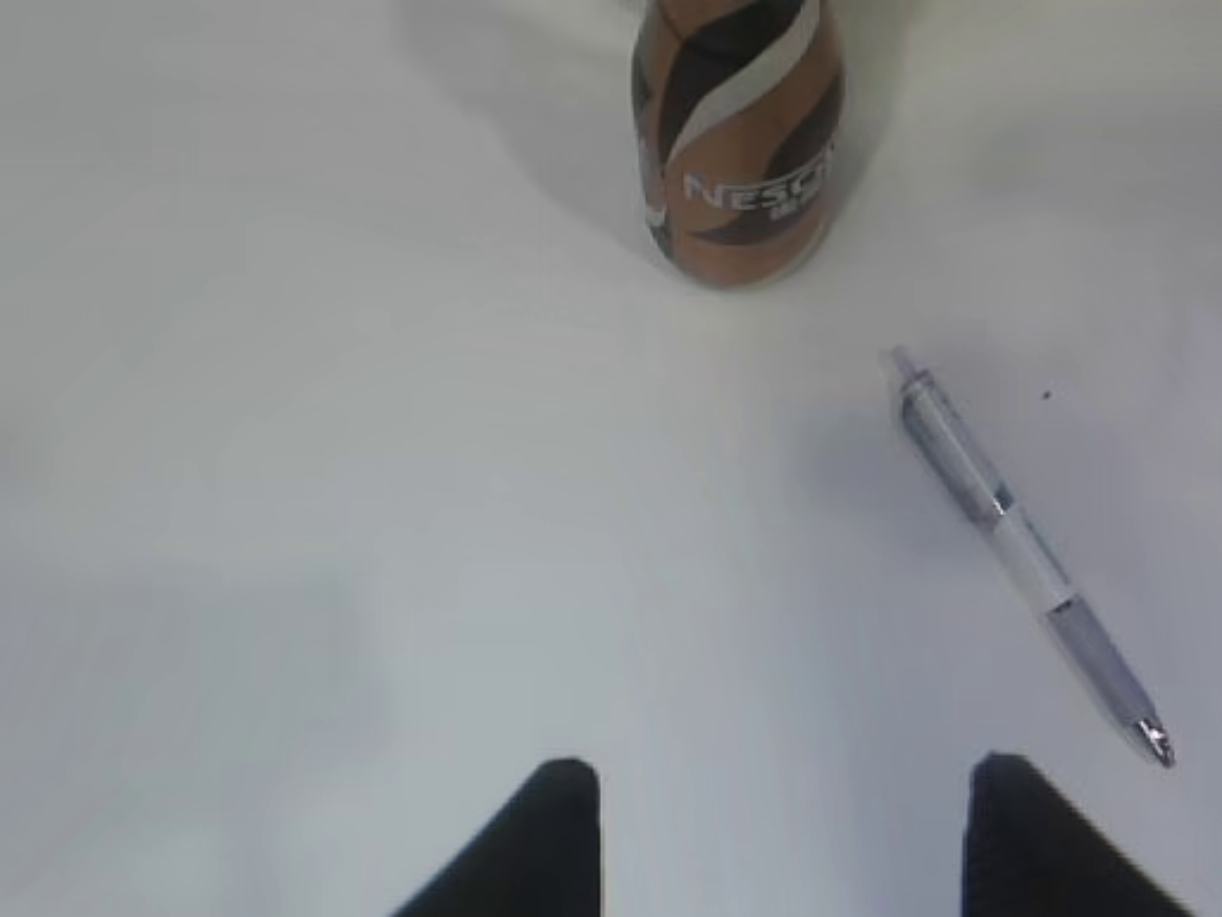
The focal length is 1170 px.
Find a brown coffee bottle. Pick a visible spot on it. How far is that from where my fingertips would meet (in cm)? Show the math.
Where the fingertips would meet: pixel (786, 841), depth ≈ 12.0 cm
Brown coffee bottle: pixel (742, 132), depth ≈ 29.4 cm
Ahead = object depth - fingertip depth = 29.4 - 12.0 = 17.4 cm
Right of the fingertips ≈ -0.8 cm
Down from the fingertips ≈ -13.2 cm
Straight-line distance = √(ahead² + right² + down²) = √(17.4² + (-0.8)² + (-13.2)²) = 21.9 cm
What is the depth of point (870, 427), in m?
0.367
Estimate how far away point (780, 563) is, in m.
0.356
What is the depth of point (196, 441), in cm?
35.8
